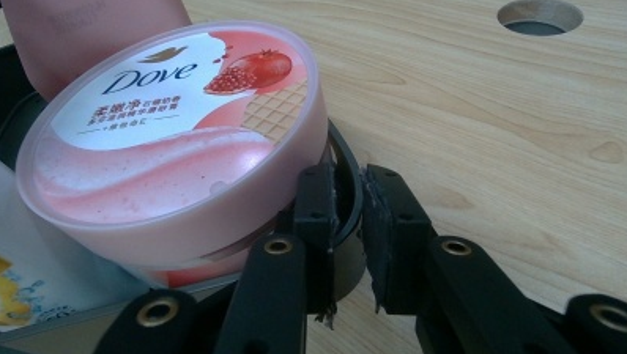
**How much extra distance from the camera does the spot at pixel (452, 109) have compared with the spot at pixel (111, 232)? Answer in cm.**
10.8 centimeters.

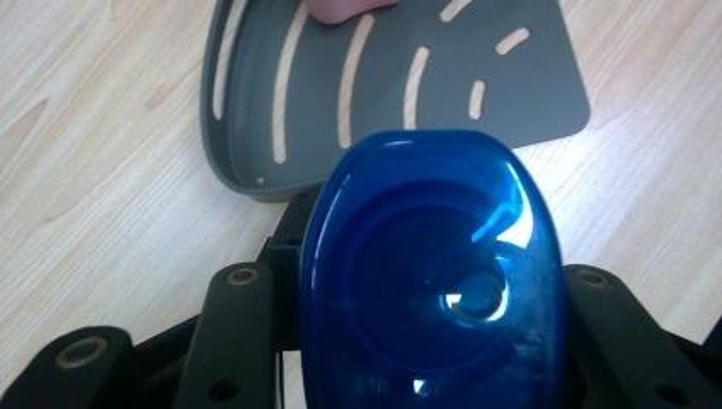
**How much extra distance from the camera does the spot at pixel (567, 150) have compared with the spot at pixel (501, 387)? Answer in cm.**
16.0 centimeters.

